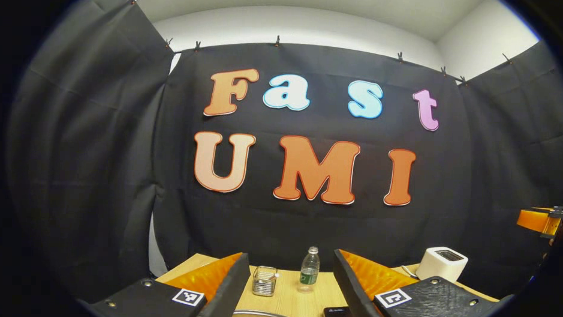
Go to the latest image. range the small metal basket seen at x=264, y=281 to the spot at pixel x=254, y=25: 1555 millimetres.
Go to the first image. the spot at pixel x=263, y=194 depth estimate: 844 millimetres.
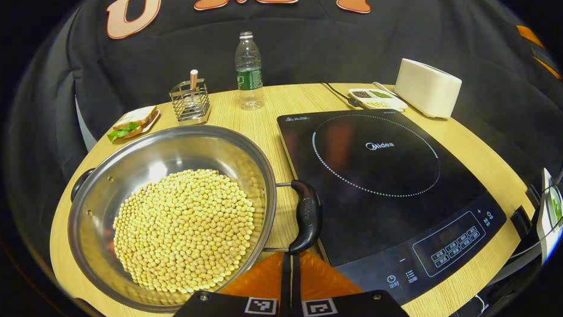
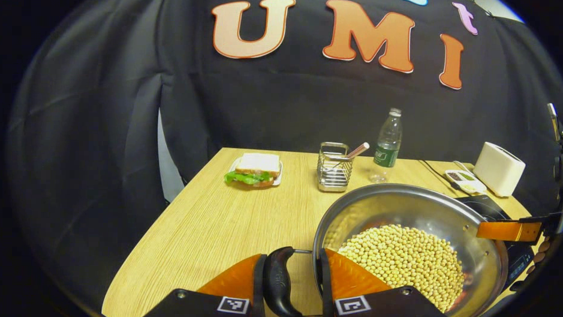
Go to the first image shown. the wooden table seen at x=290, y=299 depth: 474 millimetres.
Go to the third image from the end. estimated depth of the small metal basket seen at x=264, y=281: 518 millimetres.
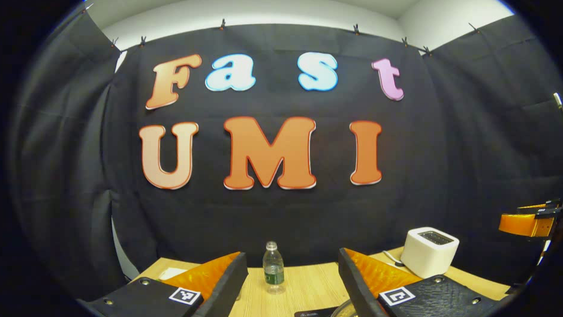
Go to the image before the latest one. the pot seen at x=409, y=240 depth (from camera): 212 millimetres.
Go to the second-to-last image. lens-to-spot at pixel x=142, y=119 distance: 543 millimetres.
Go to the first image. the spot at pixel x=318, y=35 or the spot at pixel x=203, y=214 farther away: The spot at pixel x=318, y=35.
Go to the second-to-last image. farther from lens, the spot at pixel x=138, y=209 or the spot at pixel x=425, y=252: The spot at pixel x=138, y=209.
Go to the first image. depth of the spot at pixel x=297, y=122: 868 millimetres.
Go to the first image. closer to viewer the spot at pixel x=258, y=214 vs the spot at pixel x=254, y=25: The spot at pixel x=258, y=214.
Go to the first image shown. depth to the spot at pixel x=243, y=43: 929 millimetres.
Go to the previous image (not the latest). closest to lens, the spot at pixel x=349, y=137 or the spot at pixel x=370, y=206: The spot at pixel x=370, y=206.
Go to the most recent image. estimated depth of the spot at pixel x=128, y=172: 693 millimetres.
